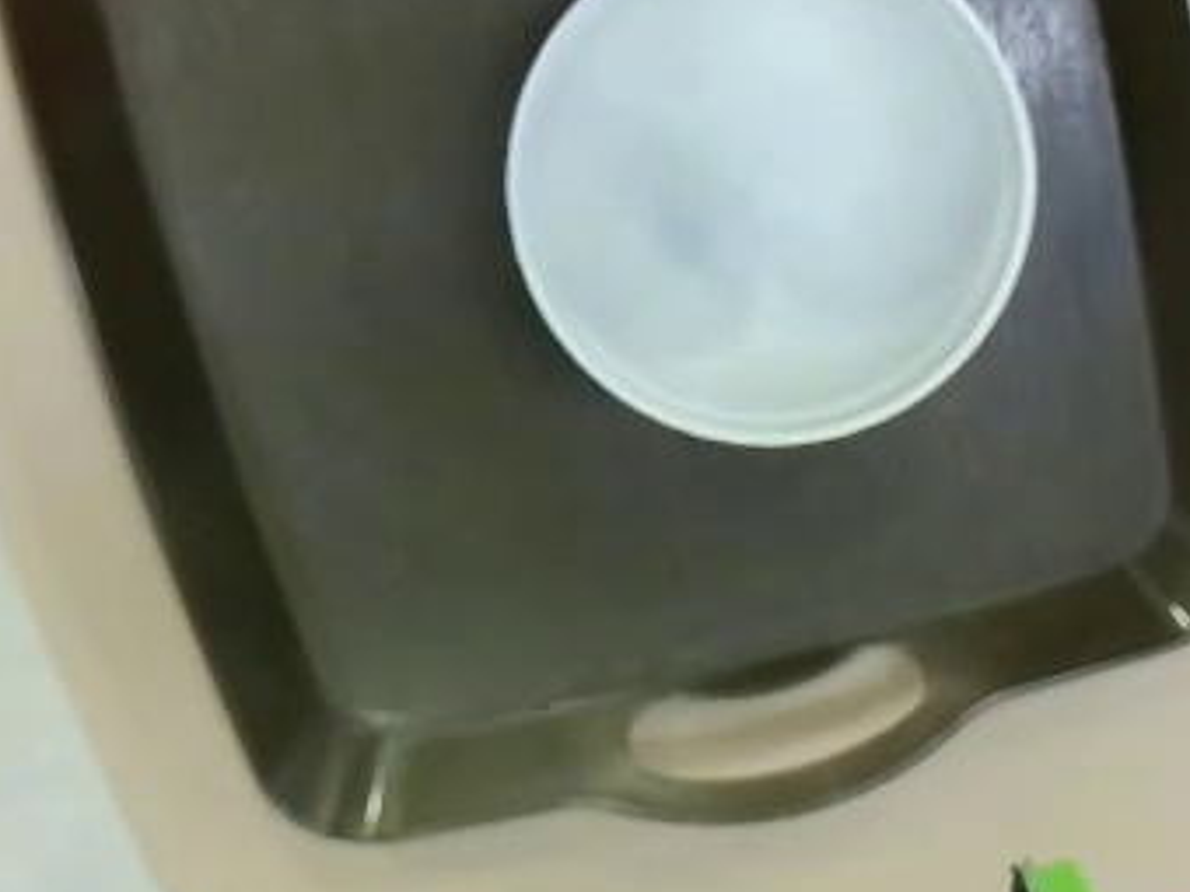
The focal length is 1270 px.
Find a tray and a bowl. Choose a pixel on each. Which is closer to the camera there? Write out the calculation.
Tray: at (477, 596), depth ≈ 34.4 cm
Bowl: at (775, 141), depth ≈ 29.6 cm
Comparison: 29.6 < 34.4
Closer: bowl
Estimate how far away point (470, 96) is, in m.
0.307
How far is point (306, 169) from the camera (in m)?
0.308
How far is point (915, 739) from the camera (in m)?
0.356
